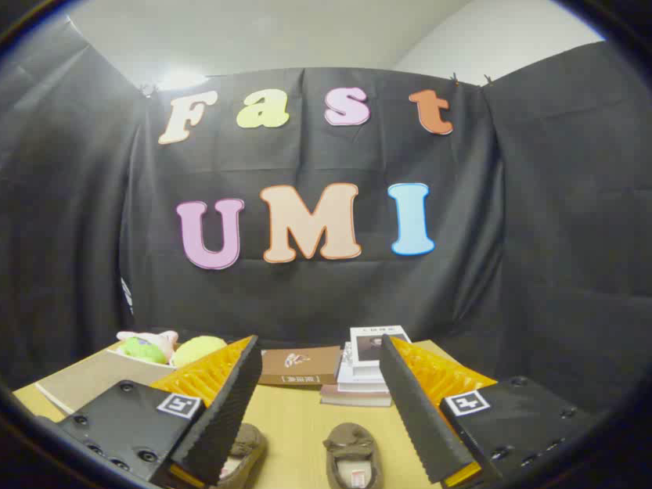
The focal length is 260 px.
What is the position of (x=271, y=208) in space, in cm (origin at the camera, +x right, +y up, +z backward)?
(-22.2, 16.9, -103.1)

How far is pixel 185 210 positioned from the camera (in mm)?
1033

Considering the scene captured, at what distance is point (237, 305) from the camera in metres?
1.02

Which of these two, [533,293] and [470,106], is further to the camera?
[470,106]

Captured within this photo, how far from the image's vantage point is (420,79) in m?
0.99

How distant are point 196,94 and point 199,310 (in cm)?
130.6

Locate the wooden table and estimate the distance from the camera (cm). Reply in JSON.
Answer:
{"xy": [297, 426], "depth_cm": 41.0}

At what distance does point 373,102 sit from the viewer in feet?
3.31

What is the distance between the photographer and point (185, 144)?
104.8 centimetres

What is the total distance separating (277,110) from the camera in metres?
1.03

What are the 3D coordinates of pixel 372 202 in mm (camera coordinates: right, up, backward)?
(185, 194, -1006)

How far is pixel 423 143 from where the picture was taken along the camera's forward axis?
0.99 m

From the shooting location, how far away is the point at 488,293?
0.93 m

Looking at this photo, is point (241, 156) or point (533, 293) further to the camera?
point (241, 156)

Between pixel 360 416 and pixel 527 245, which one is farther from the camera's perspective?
pixel 527 245

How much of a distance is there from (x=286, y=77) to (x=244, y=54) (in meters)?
0.54

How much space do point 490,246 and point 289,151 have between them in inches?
38.24

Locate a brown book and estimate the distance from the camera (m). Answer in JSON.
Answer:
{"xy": [298, 366], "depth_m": 0.603}

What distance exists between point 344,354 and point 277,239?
581 mm
